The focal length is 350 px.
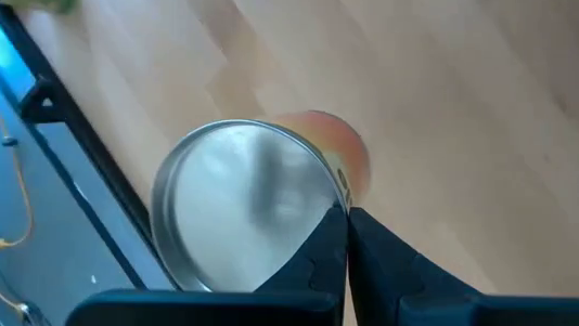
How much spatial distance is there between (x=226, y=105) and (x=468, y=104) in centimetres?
27.0

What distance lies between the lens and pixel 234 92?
1.388ft

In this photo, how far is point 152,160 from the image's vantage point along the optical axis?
0.496m

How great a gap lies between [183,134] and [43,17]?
29.1cm

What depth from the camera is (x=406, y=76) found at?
33.9 cm

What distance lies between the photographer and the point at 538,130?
0.301 metres

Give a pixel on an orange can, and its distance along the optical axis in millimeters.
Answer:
[249,212], 122 millimeters

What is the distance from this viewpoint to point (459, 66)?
318 millimetres

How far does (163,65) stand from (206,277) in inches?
15.50

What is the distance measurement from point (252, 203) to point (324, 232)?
0.043 m

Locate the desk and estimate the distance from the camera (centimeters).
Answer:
(481,104), 31.6 centimeters

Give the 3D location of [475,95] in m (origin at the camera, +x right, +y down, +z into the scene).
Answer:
(0.174, -0.063, 0.317)

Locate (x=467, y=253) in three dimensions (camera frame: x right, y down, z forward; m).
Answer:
(0.182, 0.093, 0.345)

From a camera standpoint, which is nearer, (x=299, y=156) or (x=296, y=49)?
(x=299, y=156)

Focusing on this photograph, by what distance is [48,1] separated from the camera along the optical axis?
483mm

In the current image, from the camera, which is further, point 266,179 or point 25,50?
point 25,50

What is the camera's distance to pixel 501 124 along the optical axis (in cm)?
31.2

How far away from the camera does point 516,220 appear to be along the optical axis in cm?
32.1

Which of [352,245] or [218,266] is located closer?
[352,245]
